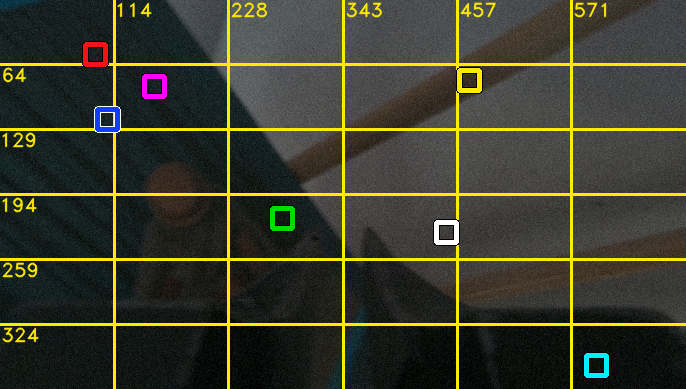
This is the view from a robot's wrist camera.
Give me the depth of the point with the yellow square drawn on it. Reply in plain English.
The point with the yellow square drawn on it lies at roughly 131 millimeters from the camera.
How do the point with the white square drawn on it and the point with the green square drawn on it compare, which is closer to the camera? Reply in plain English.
Looking at the point with the white square drawn on it and the point with the green square drawn on it, what sits nearer the lens is the point with the green square drawn on it.
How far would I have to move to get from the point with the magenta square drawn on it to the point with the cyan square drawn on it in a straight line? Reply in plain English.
A straight line from the point with the magenta square drawn on it to the point with the cyan square drawn on it would be 150 millimeters long.
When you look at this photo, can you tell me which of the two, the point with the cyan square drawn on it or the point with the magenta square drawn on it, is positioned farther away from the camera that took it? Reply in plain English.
Given the point with the cyan square drawn on it and the point with the magenta square drawn on it, the farther one from the lens is the point with the magenta square drawn on it.
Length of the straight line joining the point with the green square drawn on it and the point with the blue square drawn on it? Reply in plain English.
The distance of the point with the green square drawn on it from the point with the blue square drawn on it is about 82 millimeters.
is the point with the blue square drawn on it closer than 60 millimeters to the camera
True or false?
False.
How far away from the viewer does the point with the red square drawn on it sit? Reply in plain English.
Seen from the camera, the point with the red square drawn on it lies at a depth of 118 millimeters.
